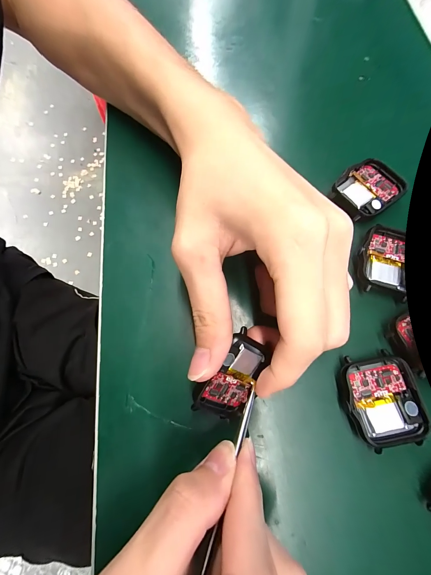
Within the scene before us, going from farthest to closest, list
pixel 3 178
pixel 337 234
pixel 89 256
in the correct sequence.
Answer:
pixel 3 178
pixel 89 256
pixel 337 234

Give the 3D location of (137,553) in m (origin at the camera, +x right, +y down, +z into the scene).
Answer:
(-0.028, 0.095, 0.090)

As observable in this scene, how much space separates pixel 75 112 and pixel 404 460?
1644 mm

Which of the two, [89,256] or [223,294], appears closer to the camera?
[223,294]

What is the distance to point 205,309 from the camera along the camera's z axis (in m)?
0.123

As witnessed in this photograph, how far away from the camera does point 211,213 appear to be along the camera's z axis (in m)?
0.121

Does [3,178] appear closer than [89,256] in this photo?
No

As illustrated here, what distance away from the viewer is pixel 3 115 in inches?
49.86

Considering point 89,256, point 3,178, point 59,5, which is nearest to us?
point 59,5

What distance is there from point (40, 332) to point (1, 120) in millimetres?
1574

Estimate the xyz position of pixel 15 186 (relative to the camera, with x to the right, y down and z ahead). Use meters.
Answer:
(-0.864, -0.438, 1.086)

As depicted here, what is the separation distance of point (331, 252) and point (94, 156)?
4.305 ft

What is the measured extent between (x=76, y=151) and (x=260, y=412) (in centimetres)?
138.7

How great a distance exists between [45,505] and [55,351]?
6.35 inches

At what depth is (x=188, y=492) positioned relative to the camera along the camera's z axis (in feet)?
0.330

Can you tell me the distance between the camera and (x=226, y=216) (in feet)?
0.382

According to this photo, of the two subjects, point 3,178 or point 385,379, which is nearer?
point 385,379

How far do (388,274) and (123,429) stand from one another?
0.187m

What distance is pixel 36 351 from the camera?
29.3 centimetres

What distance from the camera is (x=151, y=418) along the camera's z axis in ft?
0.481

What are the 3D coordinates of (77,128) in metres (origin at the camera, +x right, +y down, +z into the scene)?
(-0.643, -0.739, 1.169)

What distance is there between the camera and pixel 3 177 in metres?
1.116

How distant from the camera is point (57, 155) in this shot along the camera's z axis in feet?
3.822
